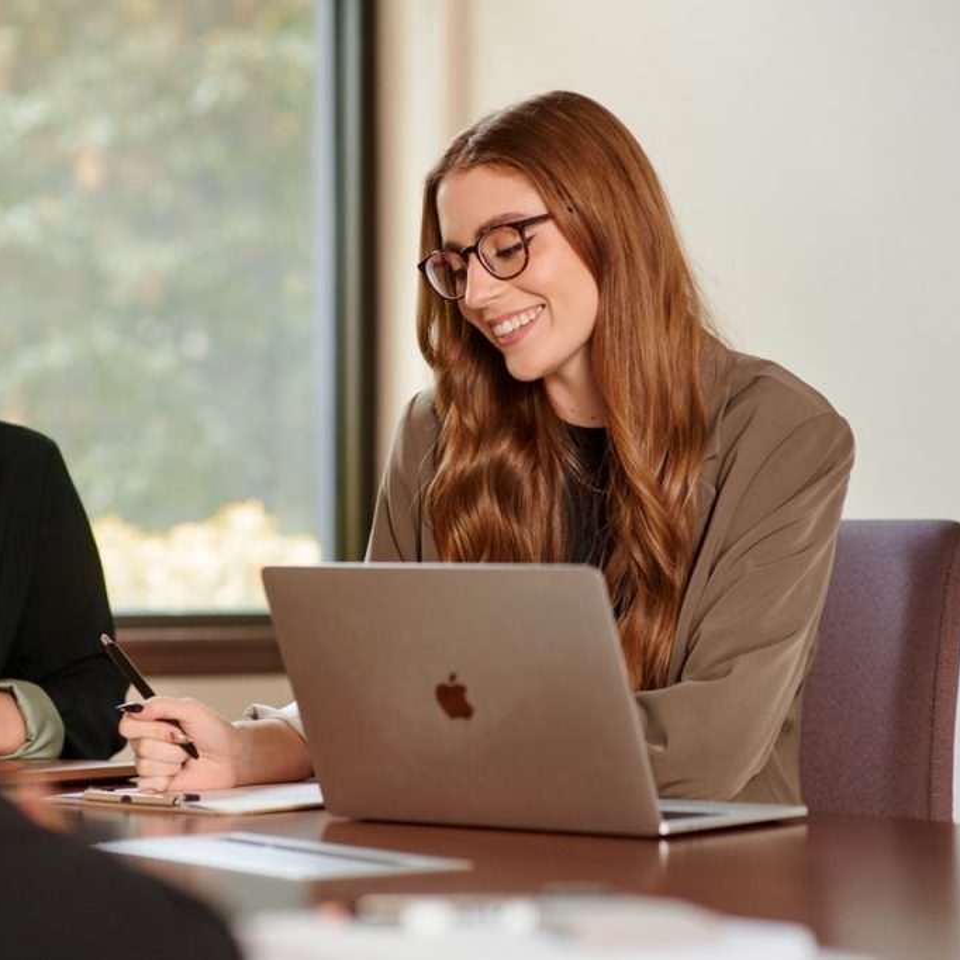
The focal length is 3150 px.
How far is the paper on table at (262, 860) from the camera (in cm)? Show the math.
Endpoints: (100, 846), (469, 867)
Actual span ≈ 30.2 cm
Span in the image = √((469 − 100)² + (867 − 846)²) = 370 px
Distance = focal length × actual span / span in the image = 3150 × 30.2 / 370 = 257.1 cm
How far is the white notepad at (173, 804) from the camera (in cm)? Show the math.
Endpoints: (58, 802), (322, 795)
Actual span ≈ 24.5 cm
Span in the image = √((322 − 58)² + (802 − 795)²) = 264 px
Distance = focal length × actual span / span in the image = 3150 × 24.5 / 264 = 292.3 cm
